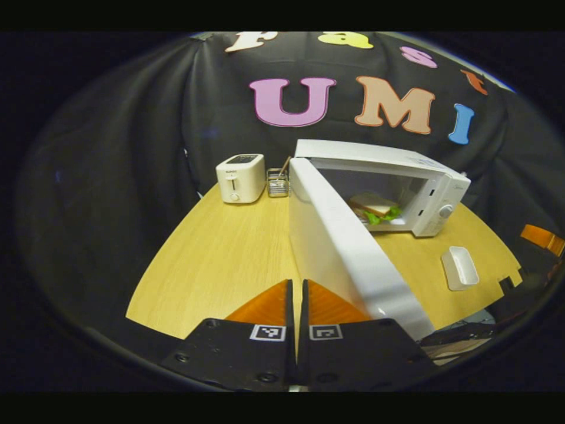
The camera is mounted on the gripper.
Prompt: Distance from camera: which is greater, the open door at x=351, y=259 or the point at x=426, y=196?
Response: The point at x=426, y=196

